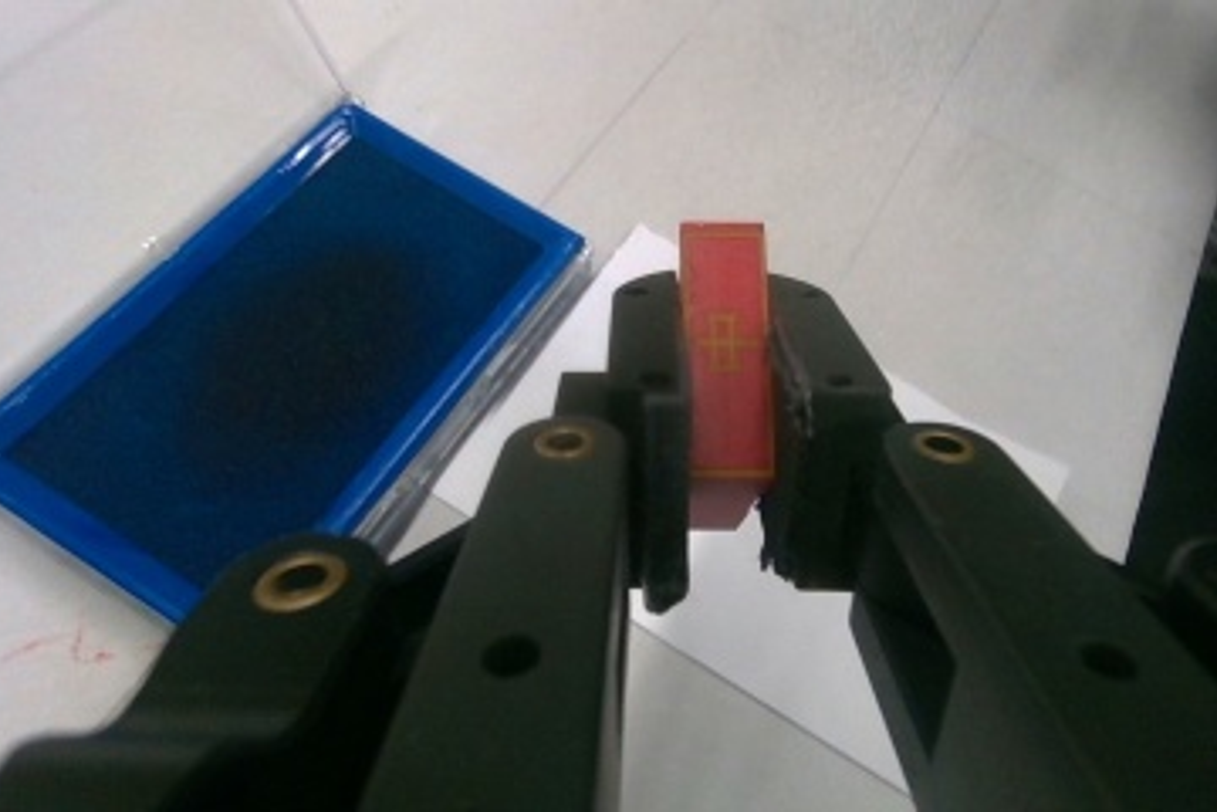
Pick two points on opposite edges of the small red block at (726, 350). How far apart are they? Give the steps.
True span ≈ 4.4 cm
Opposite edges: (721, 223), (733, 524)
Span in pixels = √((733 − 721)² + (524 − 223)²) = 301 px
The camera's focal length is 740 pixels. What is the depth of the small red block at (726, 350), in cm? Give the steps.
Distance = focal length × true span / span in pixels = 740 × 4.4 / 301 = 10.8 cm
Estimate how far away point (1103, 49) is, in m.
0.300
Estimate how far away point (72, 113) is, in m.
0.216
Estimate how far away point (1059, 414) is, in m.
0.224
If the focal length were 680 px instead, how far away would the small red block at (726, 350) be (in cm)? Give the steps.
Distance = focal length × true span / span in pixels = 680 × 4.4 / 301 = 9.9 cm
